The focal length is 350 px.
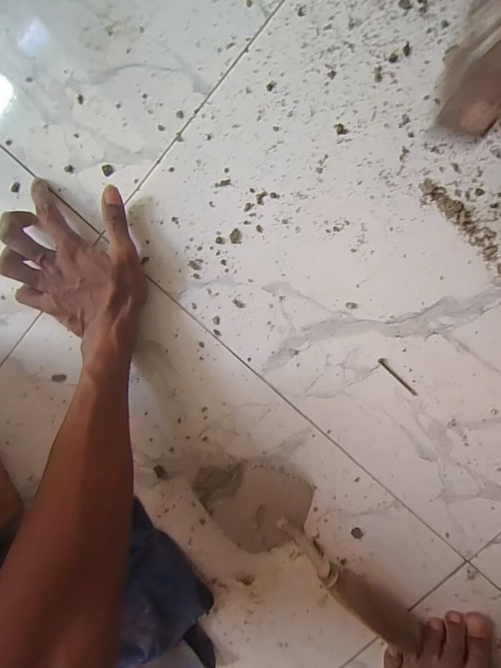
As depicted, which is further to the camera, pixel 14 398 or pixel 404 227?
pixel 14 398

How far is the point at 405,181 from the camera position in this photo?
32.1 cm

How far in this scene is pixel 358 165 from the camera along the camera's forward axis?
32.2 cm

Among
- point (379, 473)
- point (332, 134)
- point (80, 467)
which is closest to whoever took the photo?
point (80, 467)

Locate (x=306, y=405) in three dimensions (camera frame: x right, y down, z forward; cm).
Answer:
(5.6, 7.2, 35.2)

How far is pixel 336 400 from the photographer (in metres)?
0.348

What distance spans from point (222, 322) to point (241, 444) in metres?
0.128

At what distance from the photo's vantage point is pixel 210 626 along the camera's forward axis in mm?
391

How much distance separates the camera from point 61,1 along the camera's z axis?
0.323 m

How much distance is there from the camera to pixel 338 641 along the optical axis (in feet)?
1.234

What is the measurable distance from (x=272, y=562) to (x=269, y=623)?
75mm

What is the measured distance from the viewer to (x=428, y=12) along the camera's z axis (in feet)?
0.994

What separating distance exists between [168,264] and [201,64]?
0.185m

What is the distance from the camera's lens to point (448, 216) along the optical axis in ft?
1.053

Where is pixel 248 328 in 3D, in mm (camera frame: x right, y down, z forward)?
(-2, -5, 348)

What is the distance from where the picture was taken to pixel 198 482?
1.040 ft

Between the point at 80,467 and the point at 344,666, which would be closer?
the point at 80,467

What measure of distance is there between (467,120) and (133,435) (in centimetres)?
38.7

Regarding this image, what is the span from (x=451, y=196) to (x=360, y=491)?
0.300 meters

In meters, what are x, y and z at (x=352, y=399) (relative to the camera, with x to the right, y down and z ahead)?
(0.101, 0.065, 0.346)

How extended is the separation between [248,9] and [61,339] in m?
0.360

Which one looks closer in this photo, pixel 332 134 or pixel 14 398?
pixel 332 134

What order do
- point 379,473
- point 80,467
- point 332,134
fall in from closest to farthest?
1. point 80,467
2. point 332,134
3. point 379,473
